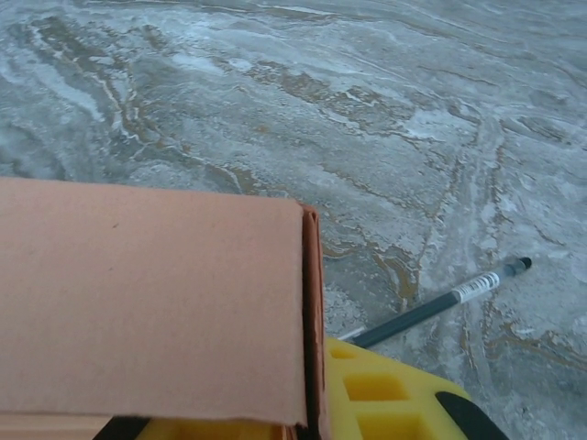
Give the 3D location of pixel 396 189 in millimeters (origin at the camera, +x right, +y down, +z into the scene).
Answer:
(62, -19, 217)

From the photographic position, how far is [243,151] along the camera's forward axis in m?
0.217

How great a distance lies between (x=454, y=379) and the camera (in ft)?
0.539

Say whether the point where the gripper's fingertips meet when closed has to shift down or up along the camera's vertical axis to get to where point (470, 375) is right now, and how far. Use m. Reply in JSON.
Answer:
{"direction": "down", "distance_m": 0.037}

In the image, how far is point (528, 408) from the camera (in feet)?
0.530

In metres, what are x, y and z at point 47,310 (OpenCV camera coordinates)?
(-0.041, 0.015, 0.058)

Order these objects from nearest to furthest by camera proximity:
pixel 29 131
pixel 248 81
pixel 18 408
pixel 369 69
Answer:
pixel 18 408, pixel 29 131, pixel 248 81, pixel 369 69

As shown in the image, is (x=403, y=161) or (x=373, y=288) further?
(x=403, y=161)

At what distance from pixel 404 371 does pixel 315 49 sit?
0.867 feet

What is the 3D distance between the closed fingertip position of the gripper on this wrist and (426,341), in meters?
0.103

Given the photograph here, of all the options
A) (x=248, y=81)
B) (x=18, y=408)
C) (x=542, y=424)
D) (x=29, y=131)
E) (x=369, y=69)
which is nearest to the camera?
(x=18, y=408)

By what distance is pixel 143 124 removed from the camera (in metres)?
0.219

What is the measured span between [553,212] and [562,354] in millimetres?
91

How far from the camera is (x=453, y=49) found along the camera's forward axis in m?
0.304

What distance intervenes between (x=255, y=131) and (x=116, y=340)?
18.6 centimetres

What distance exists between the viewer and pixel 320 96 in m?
0.251

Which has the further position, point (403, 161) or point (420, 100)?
point (420, 100)

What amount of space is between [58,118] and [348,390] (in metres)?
0.229

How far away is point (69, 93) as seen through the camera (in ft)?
0.734

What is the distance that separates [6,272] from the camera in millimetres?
61

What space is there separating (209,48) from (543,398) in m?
0.293

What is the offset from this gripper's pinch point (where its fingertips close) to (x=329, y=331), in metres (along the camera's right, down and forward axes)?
(0.015, 0.017, 0.075)

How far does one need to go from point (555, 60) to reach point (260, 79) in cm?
26.7

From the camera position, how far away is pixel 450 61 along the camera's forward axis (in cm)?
29.4

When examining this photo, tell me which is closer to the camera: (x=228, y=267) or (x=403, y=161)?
(x=228, y=267)

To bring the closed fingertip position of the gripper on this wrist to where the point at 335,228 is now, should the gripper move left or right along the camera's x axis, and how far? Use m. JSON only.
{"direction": "right", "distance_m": 0.021}

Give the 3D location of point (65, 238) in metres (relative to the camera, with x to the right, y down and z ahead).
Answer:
(-0.042, 0.003, 0.065)
